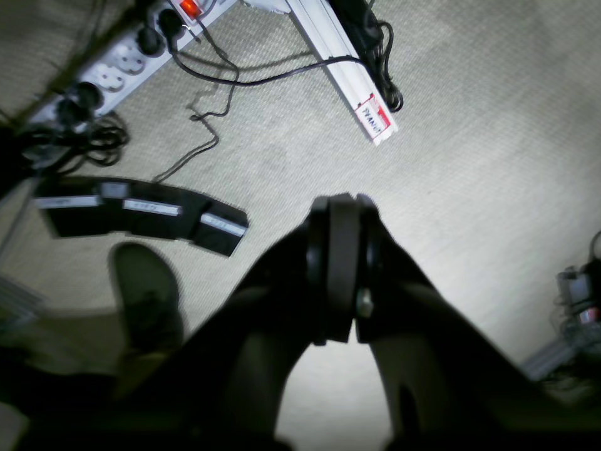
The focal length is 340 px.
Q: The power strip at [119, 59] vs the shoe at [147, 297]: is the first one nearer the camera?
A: Yes.
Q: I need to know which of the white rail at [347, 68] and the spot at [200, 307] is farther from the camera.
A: spot at [200, 307]
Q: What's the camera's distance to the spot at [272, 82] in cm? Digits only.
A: 69.7
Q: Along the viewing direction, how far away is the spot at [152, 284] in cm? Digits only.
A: 84.1
